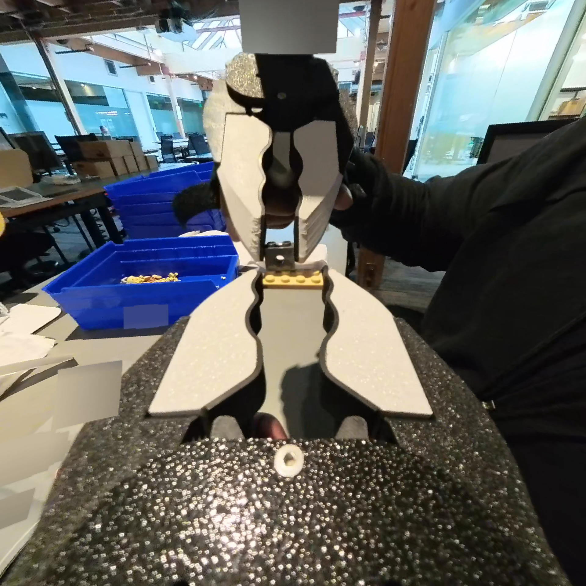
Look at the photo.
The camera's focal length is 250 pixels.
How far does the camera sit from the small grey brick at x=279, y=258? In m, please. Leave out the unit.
0.133
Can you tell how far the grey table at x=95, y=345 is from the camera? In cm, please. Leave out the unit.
43.6
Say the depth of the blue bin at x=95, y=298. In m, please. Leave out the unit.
0.419
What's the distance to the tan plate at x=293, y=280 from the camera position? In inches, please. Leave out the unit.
5.1
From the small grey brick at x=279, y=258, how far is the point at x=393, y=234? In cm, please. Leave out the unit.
27.7
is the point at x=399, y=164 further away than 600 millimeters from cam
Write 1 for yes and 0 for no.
1
